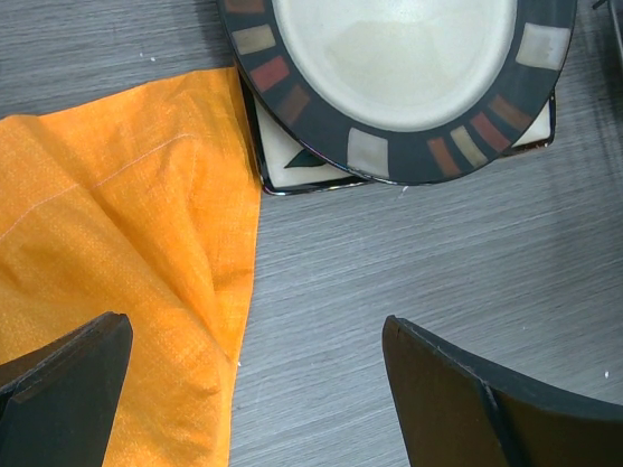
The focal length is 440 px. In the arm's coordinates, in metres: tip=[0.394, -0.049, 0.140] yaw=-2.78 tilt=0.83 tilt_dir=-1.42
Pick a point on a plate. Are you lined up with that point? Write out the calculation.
Plate: pixel (405, 92)
Spot straight below the gripper: (217, 291)
Offset right in the image ~ 0.115 m
Offset up in the image ~ 0.119 m
Image right, in the arm's axes = (cos(yaw), sin(yaw)) = (cos(-2.78), sin(-2.78)) = (-0.935, -0.354)
Image up, in the arm's axes = (-sin(yaw), cos(yaw)) = (0.354, -0.935)
Move = offset right * image right + offset up * image up = 0.115 * (-0.935, -0.354) + 0.119 * (0.354, -0.935) = (-0.065, -0.152) m
Target = tip + move = (0.394, -0.049) + (-0.065, -0.152) = (0.329, -0.201) m
Distance to move = sqrt((-0.065)**2 + (-0.152)**2) = 0.165 m
Lined up (within 0.02 m)? 0.165 >= 0.02, so no
